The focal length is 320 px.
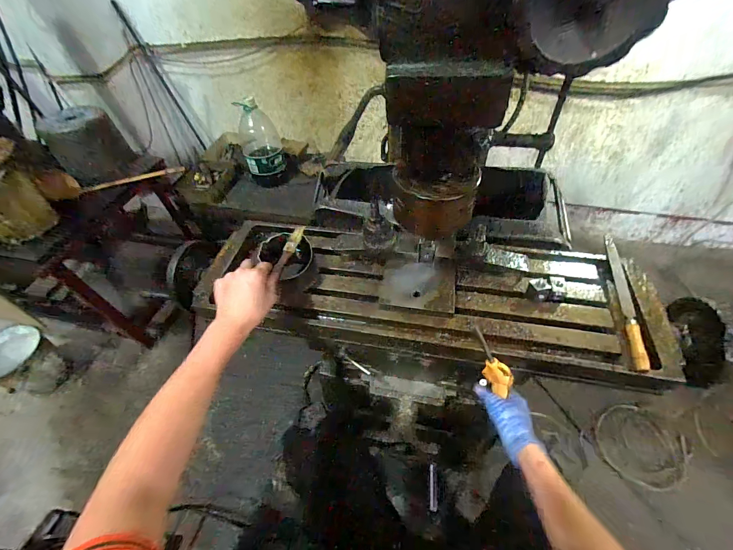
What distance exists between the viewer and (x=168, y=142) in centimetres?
191.8

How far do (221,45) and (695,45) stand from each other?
195.0 centimetres

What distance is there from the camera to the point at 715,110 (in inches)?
48.88

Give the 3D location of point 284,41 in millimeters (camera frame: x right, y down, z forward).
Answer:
(-386, -1104, 1519)

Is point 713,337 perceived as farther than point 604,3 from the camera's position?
Yes

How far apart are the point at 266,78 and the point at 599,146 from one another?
163.7 centimetres

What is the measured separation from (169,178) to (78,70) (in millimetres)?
803

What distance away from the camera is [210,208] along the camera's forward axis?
1521 mm

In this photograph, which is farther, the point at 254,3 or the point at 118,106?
the point at 118,106

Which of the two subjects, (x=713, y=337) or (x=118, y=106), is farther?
(x=118, y=106)

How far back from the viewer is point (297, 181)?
1.59 m

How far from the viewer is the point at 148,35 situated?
156.2 cm

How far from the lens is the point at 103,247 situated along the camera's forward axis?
1325mm

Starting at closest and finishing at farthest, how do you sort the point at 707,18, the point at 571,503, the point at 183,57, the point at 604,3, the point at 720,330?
the point at 604,3 < the point at 571,503 < the point at 720,330 < the point at 707,18 < the point at 183,57

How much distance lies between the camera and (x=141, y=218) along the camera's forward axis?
1.40 meters

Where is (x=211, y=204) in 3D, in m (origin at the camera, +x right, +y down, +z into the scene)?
(-0.734, -0.335, 1.521)

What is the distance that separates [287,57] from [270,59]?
0.09 meters

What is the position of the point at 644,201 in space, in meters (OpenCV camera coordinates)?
(1.412, -0.372, 1.634)

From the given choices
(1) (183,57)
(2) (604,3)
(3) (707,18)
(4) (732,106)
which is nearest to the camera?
(2) (604,3)

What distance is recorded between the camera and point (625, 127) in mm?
1387

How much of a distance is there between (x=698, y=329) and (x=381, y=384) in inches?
22.07

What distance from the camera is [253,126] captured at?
1406 millimetres

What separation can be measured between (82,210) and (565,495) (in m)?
1.62
